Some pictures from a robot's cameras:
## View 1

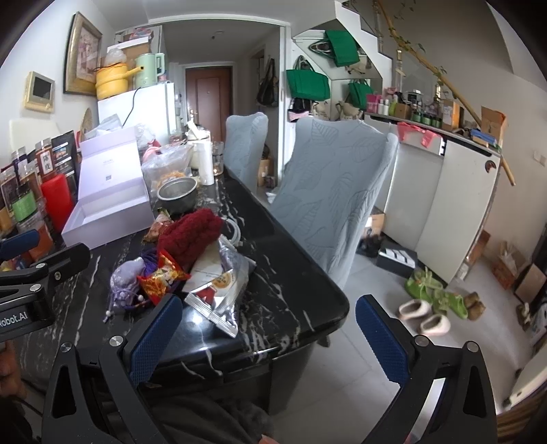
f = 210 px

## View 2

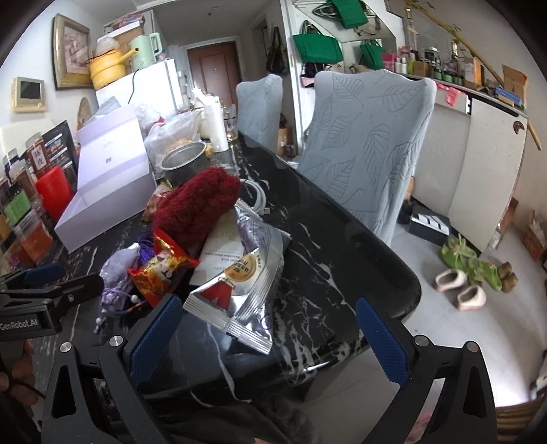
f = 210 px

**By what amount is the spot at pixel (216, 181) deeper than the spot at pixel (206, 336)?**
Around 5.2 centimeters.

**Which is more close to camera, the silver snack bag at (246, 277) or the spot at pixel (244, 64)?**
The silver snack bag at (246, 277).

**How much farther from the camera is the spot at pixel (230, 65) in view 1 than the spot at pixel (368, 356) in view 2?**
228.3 centimeters.

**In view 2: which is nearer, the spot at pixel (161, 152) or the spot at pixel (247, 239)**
The spot at pixel (247, 239).

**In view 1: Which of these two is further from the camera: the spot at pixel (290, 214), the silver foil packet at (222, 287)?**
The spot at pixel (290, 214).

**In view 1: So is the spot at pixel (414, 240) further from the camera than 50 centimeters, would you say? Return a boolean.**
True

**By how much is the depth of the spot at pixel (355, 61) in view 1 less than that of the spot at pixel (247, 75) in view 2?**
131.7 centimeters.

